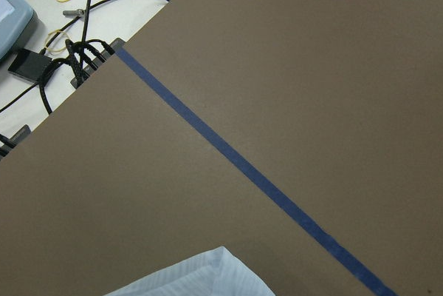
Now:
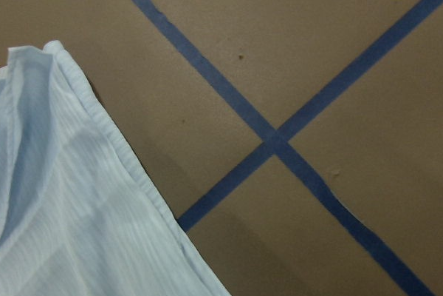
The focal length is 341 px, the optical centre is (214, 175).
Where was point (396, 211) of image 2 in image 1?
out of view
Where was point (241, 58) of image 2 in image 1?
[425, 288]
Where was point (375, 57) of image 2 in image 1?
out of view
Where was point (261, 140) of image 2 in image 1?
out of view
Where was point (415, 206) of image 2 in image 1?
out of view
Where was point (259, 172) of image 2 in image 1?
out of view
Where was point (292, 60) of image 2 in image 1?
out of view
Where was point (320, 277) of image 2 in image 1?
out of view
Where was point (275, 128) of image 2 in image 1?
out of view
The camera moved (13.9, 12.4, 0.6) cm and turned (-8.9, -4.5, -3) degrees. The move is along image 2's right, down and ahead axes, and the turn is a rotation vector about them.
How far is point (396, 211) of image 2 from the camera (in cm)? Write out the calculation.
Match in image 1: out of view, so can't triangulate
Estimated depth: about 17.7 cm
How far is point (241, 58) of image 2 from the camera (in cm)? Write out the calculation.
Match in image 1: (425, 288)
Lens distortion: small
Without the rotation = (425, 288) rotated by (8.9, 4.5, 3) degrees = (449, 247)
Disparity in x = 449 - 241 = 208 px
Pixels from centre = 449 - 214 = 235 px
Depth = (focal length * move right - pixels from centre * move ahead) / disparity = (341 * 13.9 - 235 * 0.6) / 208 = (4739.9 - 141) / 208 = 4598.9 / 208 = 22.1 cm
